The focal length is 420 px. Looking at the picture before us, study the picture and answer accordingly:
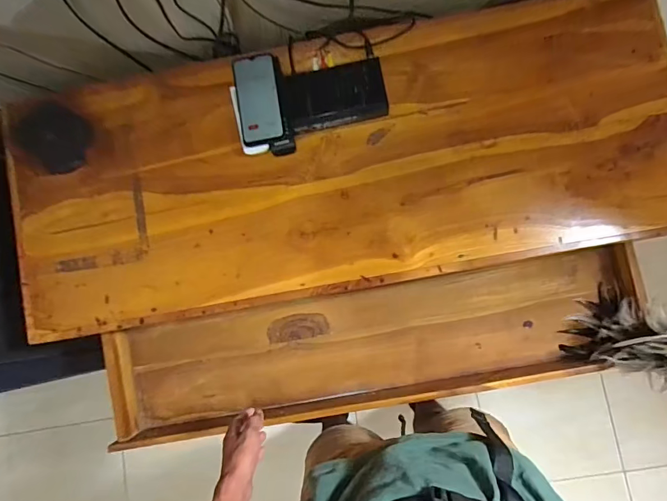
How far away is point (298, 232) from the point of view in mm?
729

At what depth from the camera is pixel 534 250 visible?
0.695 meters

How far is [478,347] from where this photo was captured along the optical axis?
81.4 cm

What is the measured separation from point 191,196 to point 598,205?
2.306 ft

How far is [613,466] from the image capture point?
4.341ft

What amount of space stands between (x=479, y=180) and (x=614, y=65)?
0.302 metres

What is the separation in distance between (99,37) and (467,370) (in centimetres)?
91.5

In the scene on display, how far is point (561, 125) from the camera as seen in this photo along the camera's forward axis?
2.282 ft

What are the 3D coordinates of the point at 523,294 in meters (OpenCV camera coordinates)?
(0.367, 0.084, 0.791)

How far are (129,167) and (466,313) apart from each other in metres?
0.684

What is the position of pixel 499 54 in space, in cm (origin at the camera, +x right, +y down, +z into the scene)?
(29.2, -34.4, 72.2)

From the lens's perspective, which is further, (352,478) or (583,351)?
(583,351)

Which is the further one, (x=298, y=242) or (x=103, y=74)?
(x=103, y=74)

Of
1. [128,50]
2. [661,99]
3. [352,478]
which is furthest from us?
[128,50]

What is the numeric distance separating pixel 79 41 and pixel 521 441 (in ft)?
5.173

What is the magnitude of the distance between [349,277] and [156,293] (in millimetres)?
342

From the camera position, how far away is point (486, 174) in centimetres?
70.6

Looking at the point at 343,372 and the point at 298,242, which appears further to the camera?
the point at 343,372

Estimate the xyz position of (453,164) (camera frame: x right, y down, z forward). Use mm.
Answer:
(210, -149, 718)

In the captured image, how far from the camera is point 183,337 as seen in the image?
848mm

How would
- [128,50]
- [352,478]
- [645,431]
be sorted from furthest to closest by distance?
[645,431], [128,50], [352,478]

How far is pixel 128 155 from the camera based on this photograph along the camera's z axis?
0.762 metres

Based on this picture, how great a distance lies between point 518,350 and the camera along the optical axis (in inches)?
31.91
